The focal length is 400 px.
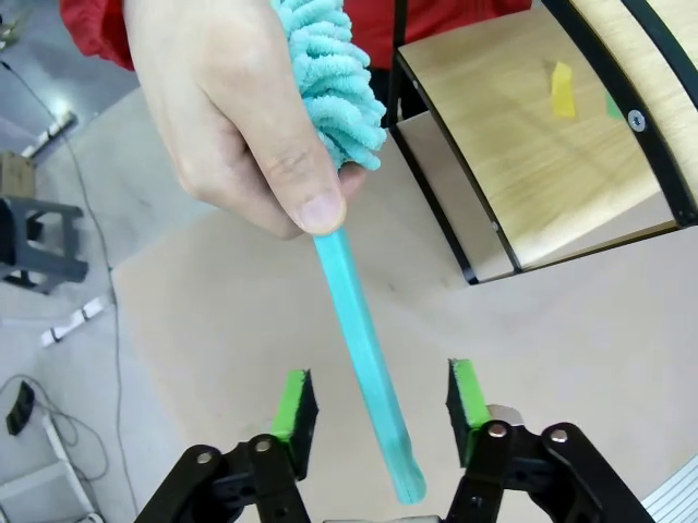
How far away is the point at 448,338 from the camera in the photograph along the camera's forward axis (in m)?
0.42

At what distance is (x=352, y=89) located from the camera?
13.6 cm

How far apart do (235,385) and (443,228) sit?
29.5cm

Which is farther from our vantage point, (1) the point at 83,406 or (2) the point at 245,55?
(1) the point at 83,406

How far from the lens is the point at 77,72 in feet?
5.01

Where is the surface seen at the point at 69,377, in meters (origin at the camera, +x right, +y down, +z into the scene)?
(-1.226, 0.470, 1.349)

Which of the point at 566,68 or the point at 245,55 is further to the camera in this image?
the point at 566,68

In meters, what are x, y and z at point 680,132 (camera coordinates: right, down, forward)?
(0.102, -0.042, 0.088)

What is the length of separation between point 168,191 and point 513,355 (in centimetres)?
141.1

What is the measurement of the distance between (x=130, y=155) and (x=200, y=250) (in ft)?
4.41

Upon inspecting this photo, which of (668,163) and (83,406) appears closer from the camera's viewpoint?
(668,163)

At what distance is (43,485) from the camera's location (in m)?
1.27

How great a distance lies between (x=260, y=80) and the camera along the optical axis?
0.343ft

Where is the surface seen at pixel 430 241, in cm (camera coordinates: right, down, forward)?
(8.4, -3.0, 43.1)

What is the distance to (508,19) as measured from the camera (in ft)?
0.92

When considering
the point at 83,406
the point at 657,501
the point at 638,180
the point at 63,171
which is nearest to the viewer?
the point at 638,180

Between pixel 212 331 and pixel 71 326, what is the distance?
4.508 ft

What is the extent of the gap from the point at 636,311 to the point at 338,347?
37.1 centimetres

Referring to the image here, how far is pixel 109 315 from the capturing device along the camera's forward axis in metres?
1.36

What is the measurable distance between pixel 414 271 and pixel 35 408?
1934 millimetres

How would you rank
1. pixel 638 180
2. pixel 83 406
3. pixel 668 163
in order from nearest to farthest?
pixel 668 163 < pixel 638 180 < pixel 83 406

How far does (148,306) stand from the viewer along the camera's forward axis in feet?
1.46

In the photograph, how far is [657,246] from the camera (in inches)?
16.13
